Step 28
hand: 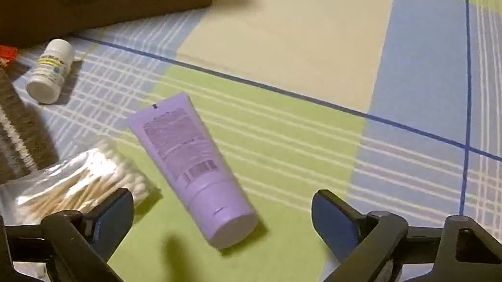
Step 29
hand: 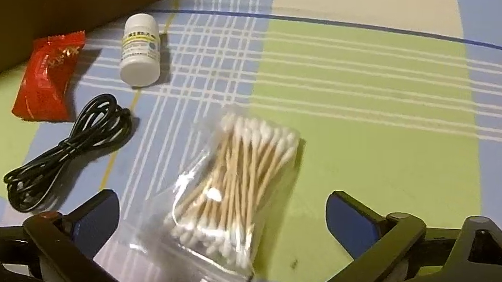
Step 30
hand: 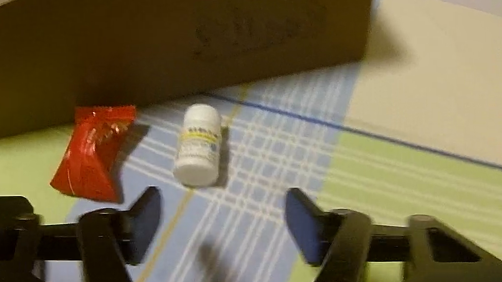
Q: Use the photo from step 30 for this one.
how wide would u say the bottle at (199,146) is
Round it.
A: 3 centimeters
